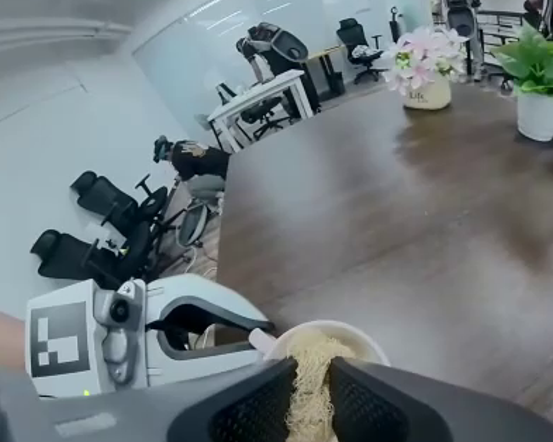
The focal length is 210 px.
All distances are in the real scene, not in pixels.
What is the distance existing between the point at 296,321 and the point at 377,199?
0.214 m

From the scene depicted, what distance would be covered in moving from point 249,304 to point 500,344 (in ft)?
0.758

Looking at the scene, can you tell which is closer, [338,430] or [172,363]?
[338,430]

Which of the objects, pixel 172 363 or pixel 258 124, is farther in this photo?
pixel 258 124

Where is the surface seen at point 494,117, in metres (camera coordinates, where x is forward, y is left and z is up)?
(0.308, -0.461, 0.257)

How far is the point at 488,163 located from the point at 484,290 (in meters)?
0.235

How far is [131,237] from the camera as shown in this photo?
5.932ft

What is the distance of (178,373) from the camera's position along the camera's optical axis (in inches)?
5.27

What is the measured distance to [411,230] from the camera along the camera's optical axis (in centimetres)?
23.7

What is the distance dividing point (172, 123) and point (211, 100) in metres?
0.846

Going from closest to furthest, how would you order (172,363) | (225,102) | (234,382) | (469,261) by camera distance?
(234,382) < (172,363) < (469,261) < (225,102)

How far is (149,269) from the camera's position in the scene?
78.49 inches

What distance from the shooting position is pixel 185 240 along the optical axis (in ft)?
6.726

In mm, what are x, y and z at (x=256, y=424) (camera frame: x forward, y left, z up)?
(61, 11, -77)

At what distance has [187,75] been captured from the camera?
10.921 feet

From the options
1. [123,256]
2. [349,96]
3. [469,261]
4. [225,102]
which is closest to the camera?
[469,261]

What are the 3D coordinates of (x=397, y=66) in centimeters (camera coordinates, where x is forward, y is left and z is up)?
(38.3, -24.8, 35.6)

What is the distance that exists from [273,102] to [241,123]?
72.0 centimetres

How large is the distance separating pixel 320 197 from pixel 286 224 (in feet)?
0.248

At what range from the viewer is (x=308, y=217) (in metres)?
0.344

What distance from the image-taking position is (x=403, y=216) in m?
0.258

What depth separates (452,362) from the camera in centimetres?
12.1

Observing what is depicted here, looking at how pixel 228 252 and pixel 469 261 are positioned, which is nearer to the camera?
pixel 469 261
